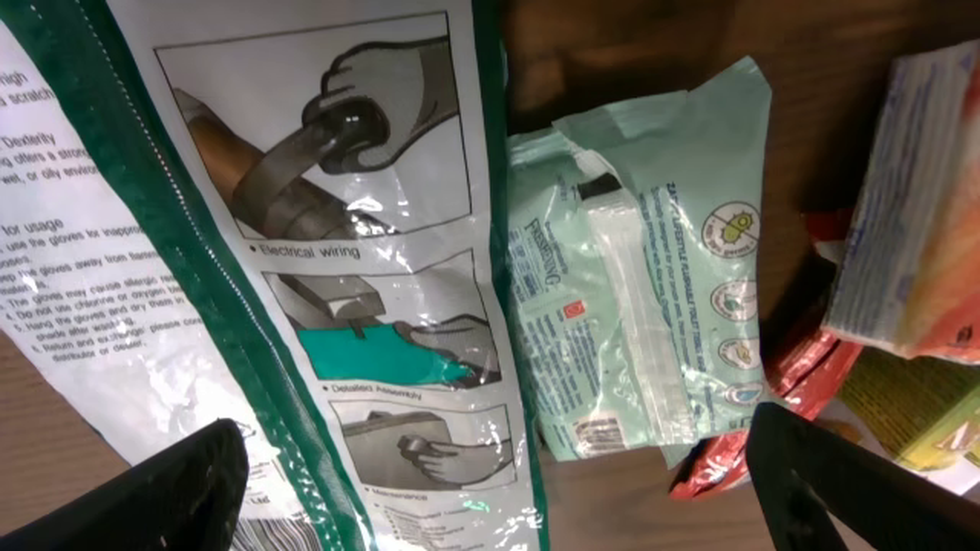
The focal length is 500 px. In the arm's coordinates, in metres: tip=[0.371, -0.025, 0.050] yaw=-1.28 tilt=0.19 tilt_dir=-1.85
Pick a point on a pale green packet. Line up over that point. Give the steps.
Pale green packet: at (610, 404)
Spot straight below the gripper: (465, 351)
Error right in the image: about 0.045 m
Error up in the image: about -0.034 m
Image right, in the arm's axes = (cos(yaw), sin(yaw)) = (cos(-1.28), sin(-1.28)) = (0.287, -0.958)
Image up, in the arm's axes = (-sin(yaw), cos(yaw)) = (0.958, 0.287)
Move = error right * image right + error up * image up = 0.045 * (0.287, -0.958) + (-0.034) * (0.958, 0.287) = (-0.020, -0.053) m
Goal = tip + move = (0.371, -0.025) + (-0.020, -0.053) = (0.351, -0.078) m
Distance to move = sqrt((-0.020)^2 + (-0.053)^2) = 0.057 m
Lined up already (within 0.02 m)? 0.057 >= 0.02, so no
